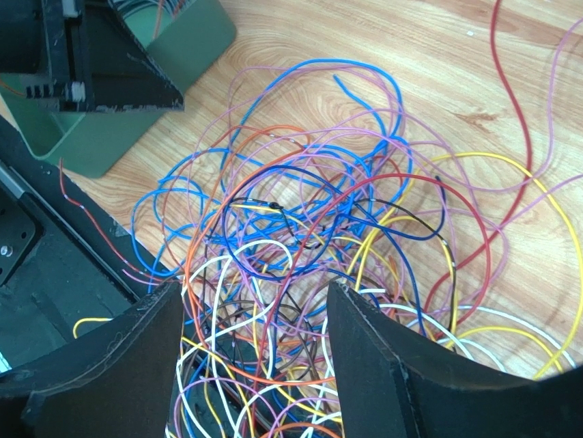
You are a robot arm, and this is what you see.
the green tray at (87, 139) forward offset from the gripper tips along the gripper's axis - 20.2cm
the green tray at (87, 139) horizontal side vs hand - left
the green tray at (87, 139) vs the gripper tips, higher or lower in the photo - higher
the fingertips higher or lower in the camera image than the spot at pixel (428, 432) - higher
